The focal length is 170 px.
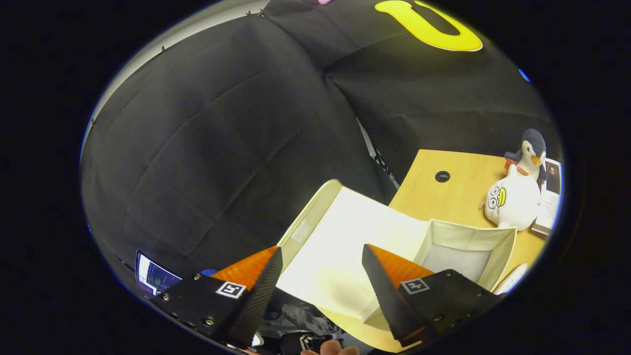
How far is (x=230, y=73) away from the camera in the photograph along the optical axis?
55.4 centimetres

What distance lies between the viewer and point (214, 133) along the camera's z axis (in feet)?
1.903

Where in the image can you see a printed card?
(551,196)

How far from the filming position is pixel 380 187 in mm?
1063

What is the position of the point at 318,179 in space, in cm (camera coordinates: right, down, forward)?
(1.4, 1.0, 83.0)

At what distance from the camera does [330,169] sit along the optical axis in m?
0.851

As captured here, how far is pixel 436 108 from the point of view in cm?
46.4

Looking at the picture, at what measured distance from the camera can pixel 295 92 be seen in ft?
2.311

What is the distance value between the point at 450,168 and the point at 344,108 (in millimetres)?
633

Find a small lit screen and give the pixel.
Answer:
[153, 277]

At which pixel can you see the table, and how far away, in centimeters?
(447, 196), 40.3 centimeters

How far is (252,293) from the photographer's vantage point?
2.64 inches

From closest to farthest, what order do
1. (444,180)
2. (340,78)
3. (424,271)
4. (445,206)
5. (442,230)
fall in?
(424,271), (442,230), (445,206), (444,180), (340,78)

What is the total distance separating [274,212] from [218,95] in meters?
0.679

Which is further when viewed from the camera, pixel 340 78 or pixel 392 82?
pixel 340 78

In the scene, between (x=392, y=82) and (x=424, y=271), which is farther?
(x=392, y=82)

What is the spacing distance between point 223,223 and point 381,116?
0.957m

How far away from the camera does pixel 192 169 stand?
0.548 metres

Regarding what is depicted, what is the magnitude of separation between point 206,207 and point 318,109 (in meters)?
0.742

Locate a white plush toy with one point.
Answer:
[513,201]

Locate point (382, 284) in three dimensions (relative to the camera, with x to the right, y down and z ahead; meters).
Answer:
(0.045, 0.083, 0.083)

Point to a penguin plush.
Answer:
(530,154)

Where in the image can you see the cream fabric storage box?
[493, 267]
